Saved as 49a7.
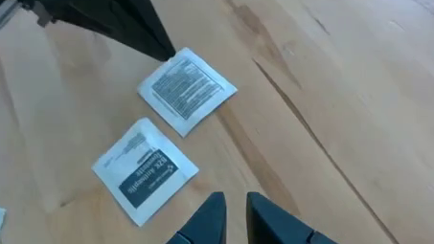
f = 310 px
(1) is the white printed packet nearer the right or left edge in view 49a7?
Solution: Left
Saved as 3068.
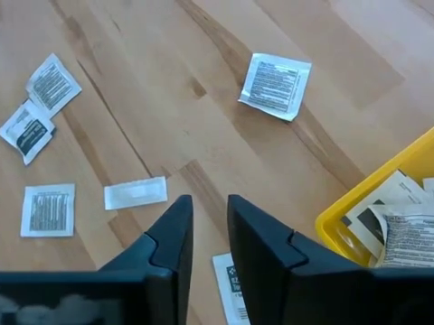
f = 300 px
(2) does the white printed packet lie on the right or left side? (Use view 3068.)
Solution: Left
